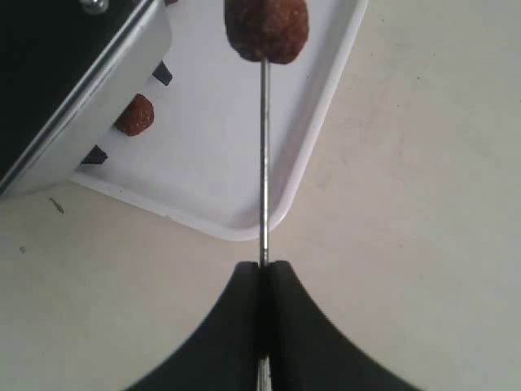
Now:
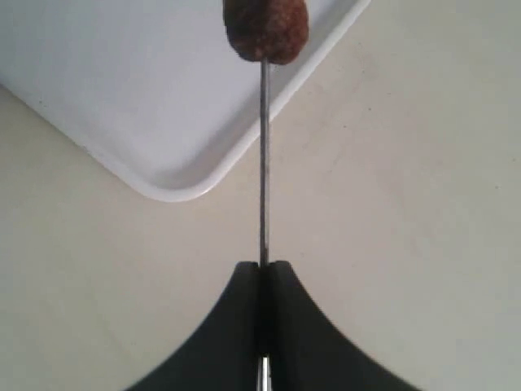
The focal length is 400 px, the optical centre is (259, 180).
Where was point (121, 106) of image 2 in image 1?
[184, 167]
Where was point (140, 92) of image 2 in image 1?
[195, 149]
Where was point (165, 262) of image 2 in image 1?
hidden
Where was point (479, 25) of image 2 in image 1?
out of view
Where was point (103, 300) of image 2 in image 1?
hidden
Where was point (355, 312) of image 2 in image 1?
[482, 290]
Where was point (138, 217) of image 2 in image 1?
[231, 261]
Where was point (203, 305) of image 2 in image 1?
hidden
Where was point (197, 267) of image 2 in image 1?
hidden
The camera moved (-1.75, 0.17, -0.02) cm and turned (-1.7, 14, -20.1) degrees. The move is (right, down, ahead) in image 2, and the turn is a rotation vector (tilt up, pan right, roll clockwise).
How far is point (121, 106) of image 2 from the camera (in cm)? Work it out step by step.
Match in image 1: (184, 167)
Lens distortion: small
Corrected for the turn = (184, 167) rotated by (1.7, -14, 20.1) degrees = (90, 109)
Disparity in x = 90 - 121 = -31 px
Pixels from centre = 90 - 259 = -169 px
Depth = (focal length × move right - pixels from centre × move ahead) / disparity = (400 × (-1.75) - (-169) × (-0.02)) / (-31) = (-700 - 3.38) / (-31) = -703.38 / (-31) = 22.7 cm
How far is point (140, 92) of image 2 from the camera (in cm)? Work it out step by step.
Match in image 1: (195, 149)
Lens distortion: small
Corrected for the turn = (195, 149) rotated by (1.7, -14, 20.1) degrees = (109, 95)
Disparity in x = 109 - 140 = -31 px
Pixels from centre = 109 - 259 = -150 px
Depth = (focal length × move right - pixels from centre × move ahead) / disparity = (400 × (-1.75) - (-150) × (-0.02)) / (-31) = (-700 - 3) / (-31) = -703 / (-31) = 22.7 cm
